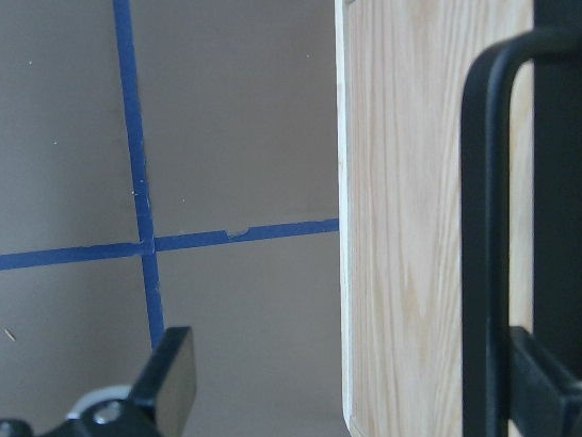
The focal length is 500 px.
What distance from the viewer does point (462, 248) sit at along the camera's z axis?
5.48 inches

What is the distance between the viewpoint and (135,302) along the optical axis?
34.4cm

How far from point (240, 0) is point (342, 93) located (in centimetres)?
8.9

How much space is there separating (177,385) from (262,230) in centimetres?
23.2

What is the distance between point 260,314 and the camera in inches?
14.43

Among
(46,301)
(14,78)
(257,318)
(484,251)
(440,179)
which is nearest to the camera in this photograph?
(484,251)

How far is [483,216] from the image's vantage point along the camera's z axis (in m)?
0.13

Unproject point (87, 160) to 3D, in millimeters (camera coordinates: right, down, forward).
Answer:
(-129, -37, 320)

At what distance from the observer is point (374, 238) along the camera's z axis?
312 mm

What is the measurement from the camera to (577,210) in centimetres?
14.2

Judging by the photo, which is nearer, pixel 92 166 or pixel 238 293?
pixel 92 166

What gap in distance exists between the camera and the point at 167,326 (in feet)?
1.15

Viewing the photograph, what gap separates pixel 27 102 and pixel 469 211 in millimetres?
278

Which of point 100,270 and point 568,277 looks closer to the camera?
point 568,277

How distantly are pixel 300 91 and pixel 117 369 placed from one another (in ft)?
0.76

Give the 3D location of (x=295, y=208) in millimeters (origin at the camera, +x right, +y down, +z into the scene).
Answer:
(4, -7, 358)

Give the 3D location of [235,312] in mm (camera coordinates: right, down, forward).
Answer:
(-40, 68, 362)

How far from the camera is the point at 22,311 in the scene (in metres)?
0.33

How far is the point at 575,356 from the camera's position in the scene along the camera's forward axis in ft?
0.48

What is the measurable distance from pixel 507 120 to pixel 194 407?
1.040ft

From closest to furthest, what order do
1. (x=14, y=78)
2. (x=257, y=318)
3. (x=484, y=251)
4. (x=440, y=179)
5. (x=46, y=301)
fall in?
(x=484, y=251)
(x=440, y=179)
(x=14, y=78)
(x=46, y=301)
(x=257, y=318)

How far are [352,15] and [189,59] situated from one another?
0.11 metres

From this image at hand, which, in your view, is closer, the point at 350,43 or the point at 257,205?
the point at 350,43
